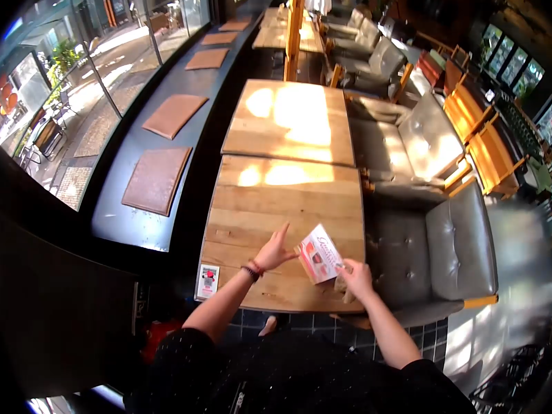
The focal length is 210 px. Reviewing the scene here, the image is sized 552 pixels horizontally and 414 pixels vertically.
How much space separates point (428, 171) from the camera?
102.5 cm

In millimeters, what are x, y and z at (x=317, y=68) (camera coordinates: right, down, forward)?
(602, -2078, 2657)

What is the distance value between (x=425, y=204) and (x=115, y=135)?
2.076 meters

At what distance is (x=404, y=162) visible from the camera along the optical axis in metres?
1.139

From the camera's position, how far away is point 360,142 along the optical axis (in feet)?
4.132

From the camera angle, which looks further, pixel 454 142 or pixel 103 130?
pixel 103 130

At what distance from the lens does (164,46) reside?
1879 millimetres

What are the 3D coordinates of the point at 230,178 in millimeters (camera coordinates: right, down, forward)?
(-185, -117, 851)

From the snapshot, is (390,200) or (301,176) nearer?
(301,176)

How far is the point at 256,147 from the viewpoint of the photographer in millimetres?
901

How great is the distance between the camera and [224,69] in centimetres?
154.6

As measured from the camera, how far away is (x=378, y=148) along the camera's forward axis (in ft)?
4.016

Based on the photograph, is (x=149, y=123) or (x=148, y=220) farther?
(x=149, y=123)

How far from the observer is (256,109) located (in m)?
1.020

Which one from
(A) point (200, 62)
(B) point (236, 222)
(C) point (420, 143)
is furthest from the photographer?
(A) point (200, 62)

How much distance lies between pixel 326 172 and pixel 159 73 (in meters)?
1.807

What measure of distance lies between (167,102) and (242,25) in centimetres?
189.2

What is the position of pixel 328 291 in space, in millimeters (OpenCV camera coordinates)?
(179, 292, 682)

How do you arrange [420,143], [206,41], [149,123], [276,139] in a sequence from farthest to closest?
1. [206,41]
2. [149,123]
3. [420,143]
4. [276,139]

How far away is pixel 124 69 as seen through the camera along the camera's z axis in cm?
260.9

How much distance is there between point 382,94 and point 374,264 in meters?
1.542

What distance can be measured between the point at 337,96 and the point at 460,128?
206.6 cm

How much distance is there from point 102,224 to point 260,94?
124.2cm
